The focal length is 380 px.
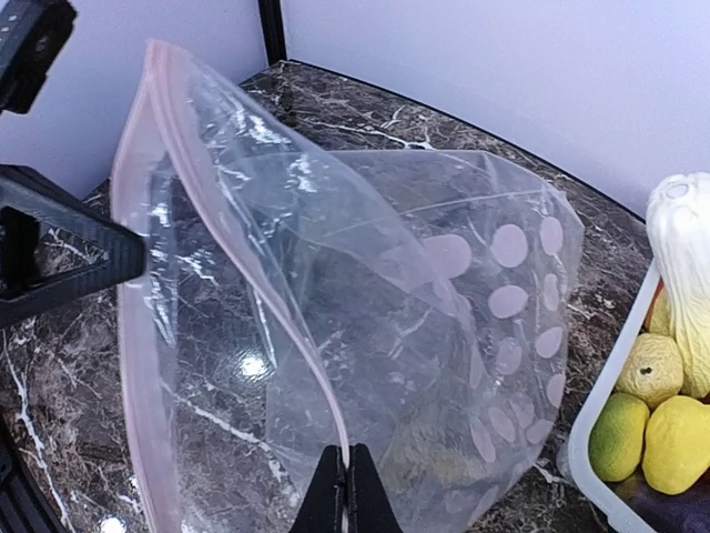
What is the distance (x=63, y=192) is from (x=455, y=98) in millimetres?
548

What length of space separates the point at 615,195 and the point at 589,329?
0.250m

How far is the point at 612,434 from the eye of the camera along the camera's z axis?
8.58 inches

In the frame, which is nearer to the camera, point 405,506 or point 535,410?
point 405,506

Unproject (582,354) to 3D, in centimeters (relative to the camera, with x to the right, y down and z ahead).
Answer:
(23.9, 8.7, 32.3)

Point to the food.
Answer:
(676, 446)

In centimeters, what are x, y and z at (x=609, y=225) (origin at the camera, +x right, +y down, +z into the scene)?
(34.5, -5.4, 41.0)

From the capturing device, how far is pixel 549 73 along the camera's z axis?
409 millimetres

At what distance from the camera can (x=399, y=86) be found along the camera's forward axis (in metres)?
0.578

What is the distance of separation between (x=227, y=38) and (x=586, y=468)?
2.448 ft

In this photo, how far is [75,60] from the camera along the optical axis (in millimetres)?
381

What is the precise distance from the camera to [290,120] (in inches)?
20.86

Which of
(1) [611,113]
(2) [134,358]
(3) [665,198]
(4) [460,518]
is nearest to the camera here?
(2) [134,358]

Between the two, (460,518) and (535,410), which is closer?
(460,518)

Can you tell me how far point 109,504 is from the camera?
25.2 cm

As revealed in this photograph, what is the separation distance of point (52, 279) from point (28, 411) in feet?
1.053

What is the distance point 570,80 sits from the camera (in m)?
0.396

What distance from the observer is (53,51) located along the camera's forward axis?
0.310 ft
